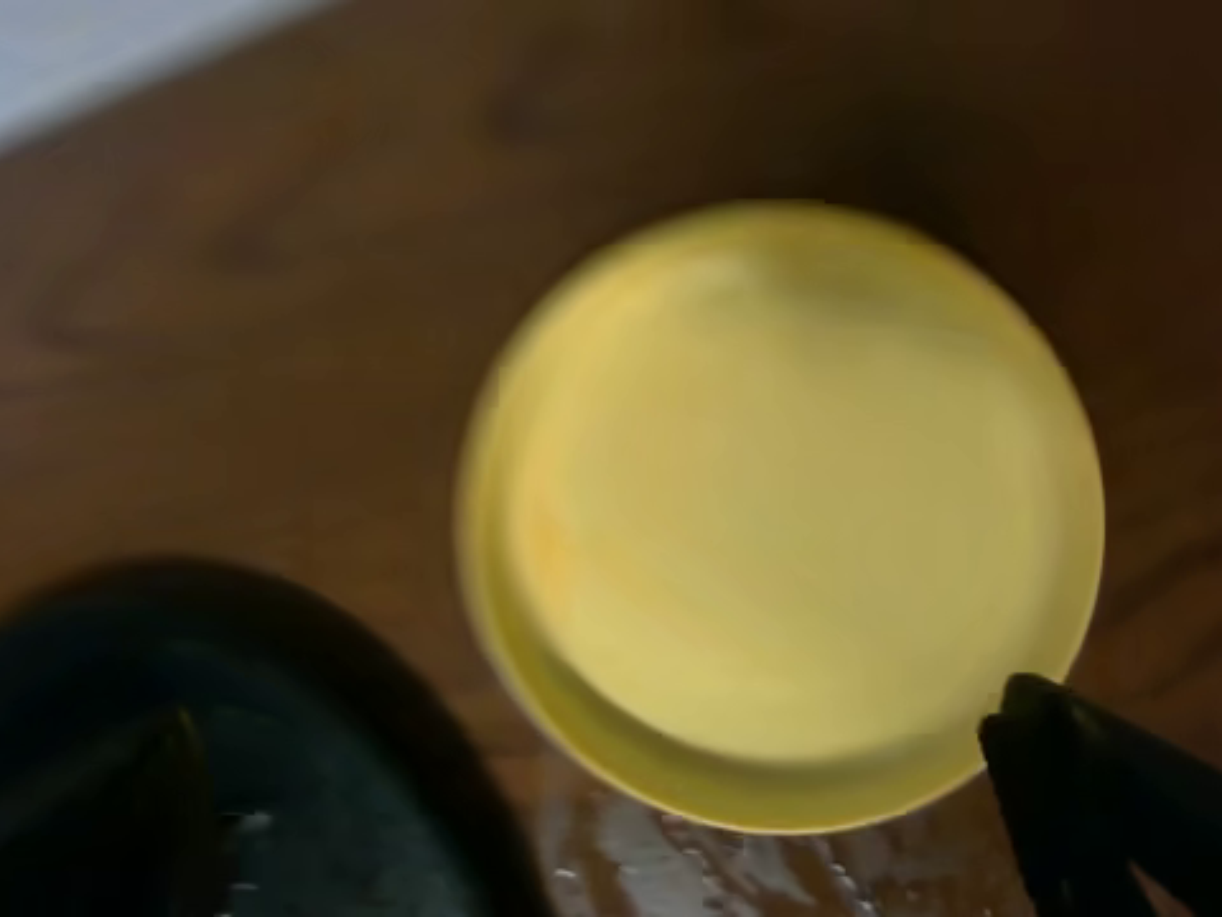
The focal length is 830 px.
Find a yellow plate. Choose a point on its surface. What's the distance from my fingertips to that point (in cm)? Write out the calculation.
Where the fingertips would meet: pixel (571, 758), depth ~ 9.5 cm
Yellow plate: pixel (780, 492), depth ~ 26.9 cm
Forward = object depth - fingertip depth = 26.9 - 9.5 = 17.4 cm
Right of the fingertips ~ 6.8 cm
Down from the fingertips ~ -2.3 cm
Distance = sqrt(forward**2 + right**2 + down**2) = sqrt(17.4**2 + 6.8**2 + (-2.3)**2) = 18.8 cm
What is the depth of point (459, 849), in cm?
28.4
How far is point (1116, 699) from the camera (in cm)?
23.9
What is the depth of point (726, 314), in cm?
27.7
